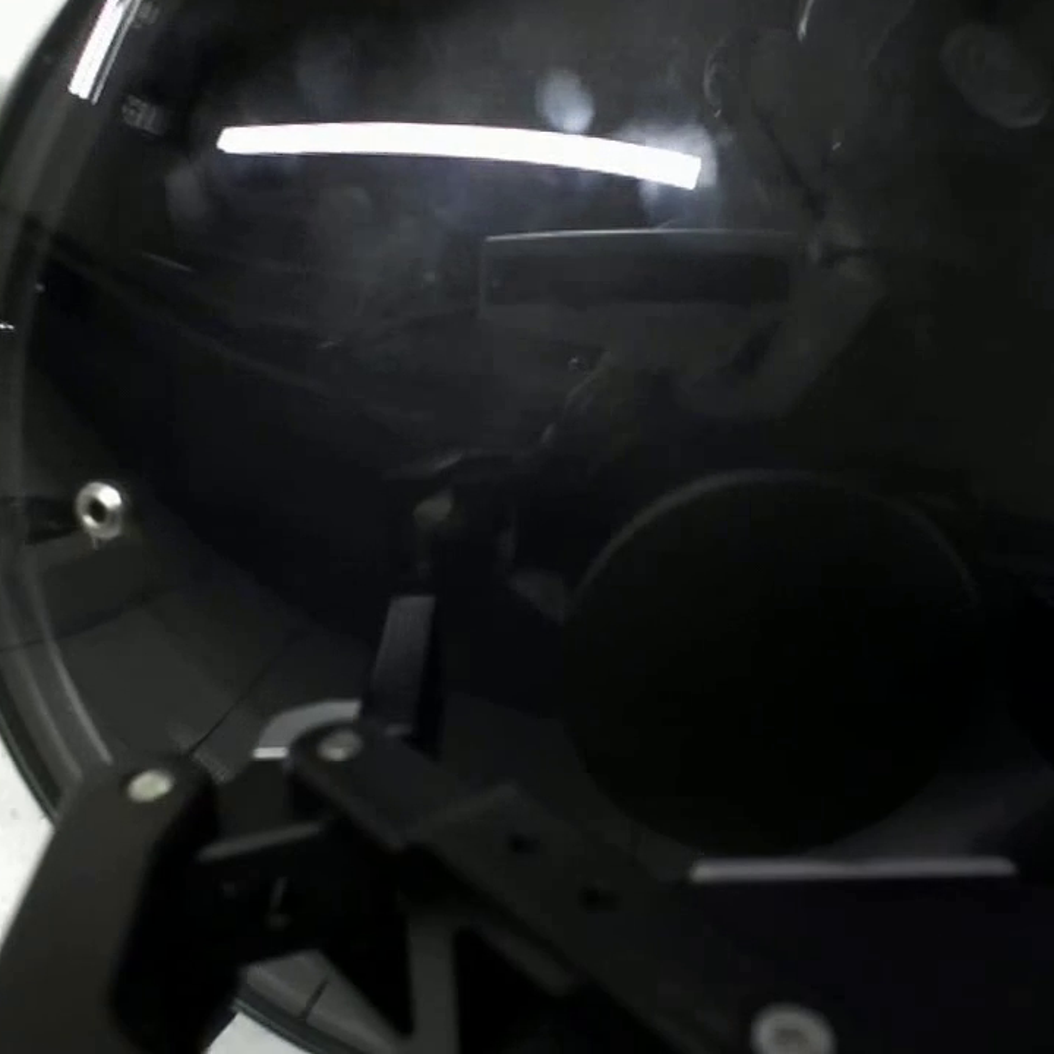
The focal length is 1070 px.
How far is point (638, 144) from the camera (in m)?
0.226
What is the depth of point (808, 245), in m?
0.230
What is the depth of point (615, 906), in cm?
8.3
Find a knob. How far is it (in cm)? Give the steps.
Position in the image: (772, 658)
Edges: (574, 605), (946, 721)
Size in pixels = √((946 − 574)² + (721 − 605)²) = 390 px
Physical size ≈ 5.5 cm
Depth = focal length × physical size / size in pixels = 1070 × 5.5 / 390 = 15.1 cm
